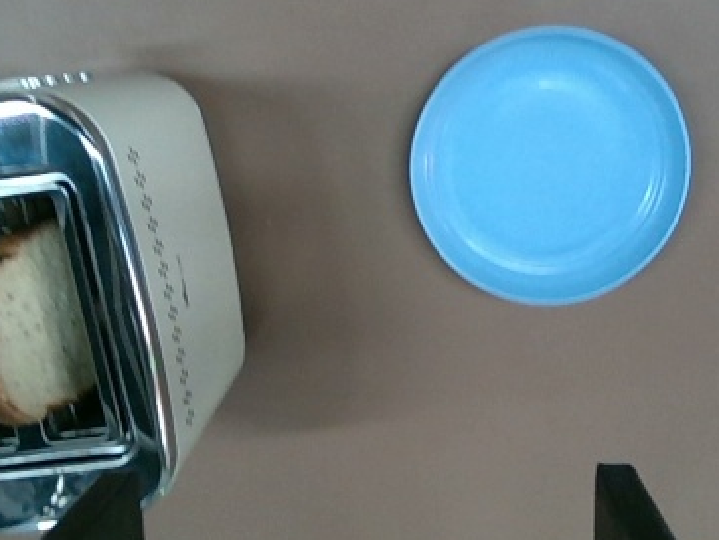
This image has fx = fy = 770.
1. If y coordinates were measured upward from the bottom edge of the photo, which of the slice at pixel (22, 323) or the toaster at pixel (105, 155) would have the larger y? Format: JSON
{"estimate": "the toaster"}
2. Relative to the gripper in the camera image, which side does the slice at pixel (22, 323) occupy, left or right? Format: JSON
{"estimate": "left"}
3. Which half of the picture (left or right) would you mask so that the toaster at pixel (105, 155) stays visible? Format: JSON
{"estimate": "right"}
